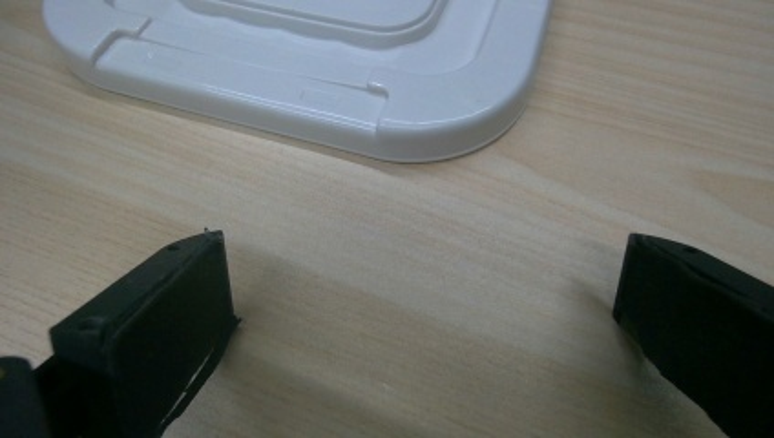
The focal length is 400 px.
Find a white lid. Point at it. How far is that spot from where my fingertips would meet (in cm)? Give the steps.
Where the fingertips would meet: pixel (417, 241), depth ≈ 11.2 cm
White lid: pixel (302, 62), depth ≈ 12.4 cm
Ahead = object depth - fingertip depth = 12.4 - 11.2 = 1.2 cm
Right of the fingertips ≈ -3.5 cm
Down from the fingertips ≈ -5.5 cm
Straight-line distance = √(ahead² + right² + down²) = √(1.2² + (-3.5)² + (-5.5)²) = 6.6 cm
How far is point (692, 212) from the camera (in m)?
0.109
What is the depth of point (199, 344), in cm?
7.1
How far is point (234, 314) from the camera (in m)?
0.097
